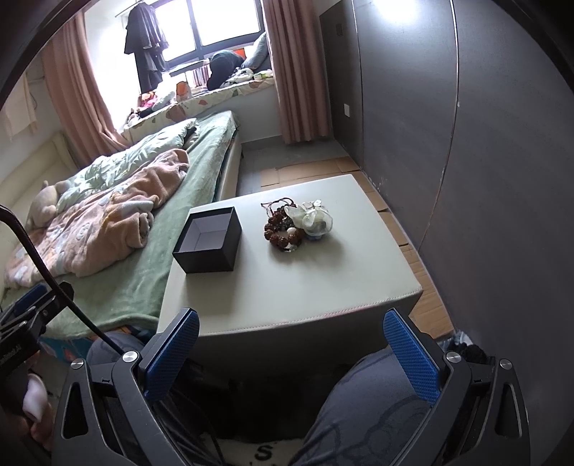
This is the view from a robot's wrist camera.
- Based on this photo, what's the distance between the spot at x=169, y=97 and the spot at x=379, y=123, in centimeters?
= 217.3
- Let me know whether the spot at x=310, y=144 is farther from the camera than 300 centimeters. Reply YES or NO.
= NO
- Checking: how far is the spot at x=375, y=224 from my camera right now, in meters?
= 0.394
